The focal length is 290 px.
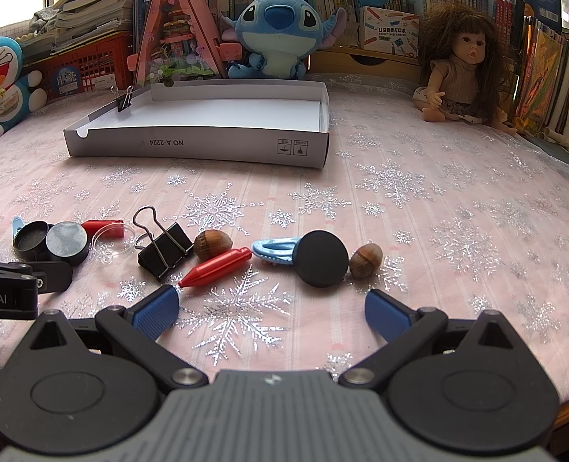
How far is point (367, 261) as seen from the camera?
0.547ft

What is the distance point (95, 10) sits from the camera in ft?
1.281

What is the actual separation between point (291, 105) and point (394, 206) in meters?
0.260

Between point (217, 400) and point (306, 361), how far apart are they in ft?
0.298

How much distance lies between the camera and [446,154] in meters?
0.318

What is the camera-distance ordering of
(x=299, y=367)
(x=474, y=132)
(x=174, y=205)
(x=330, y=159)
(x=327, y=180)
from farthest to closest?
1. (x=474, y=132)
2. (x=330, y=159)
3. (x=327, y=180)
4. (x=174, y=205)
5. (x=299, y=367)

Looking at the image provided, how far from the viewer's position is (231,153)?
0.264 meters

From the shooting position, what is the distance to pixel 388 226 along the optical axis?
0.211 metres

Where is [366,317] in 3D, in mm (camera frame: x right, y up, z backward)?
(43, -45, -146)

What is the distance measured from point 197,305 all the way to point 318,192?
0.136m

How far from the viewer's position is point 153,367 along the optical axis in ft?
0.190

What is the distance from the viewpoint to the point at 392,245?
0.644 feet

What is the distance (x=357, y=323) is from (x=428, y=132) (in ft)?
1.099

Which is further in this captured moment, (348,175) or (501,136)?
(501,136)

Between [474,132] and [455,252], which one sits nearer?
[455,252]

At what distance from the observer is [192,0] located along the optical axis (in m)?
0.359

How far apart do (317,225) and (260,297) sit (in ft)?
0.242

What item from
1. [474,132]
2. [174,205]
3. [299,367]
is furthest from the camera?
[474,132]

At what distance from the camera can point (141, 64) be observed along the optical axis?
0.423m

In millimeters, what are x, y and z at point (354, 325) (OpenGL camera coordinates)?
(37, -51, -148)

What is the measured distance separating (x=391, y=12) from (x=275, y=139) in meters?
0.463

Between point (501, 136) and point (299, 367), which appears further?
point (501, 136)

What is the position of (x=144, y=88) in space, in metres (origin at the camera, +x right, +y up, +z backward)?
(-0.238, 0.242, -0.418)
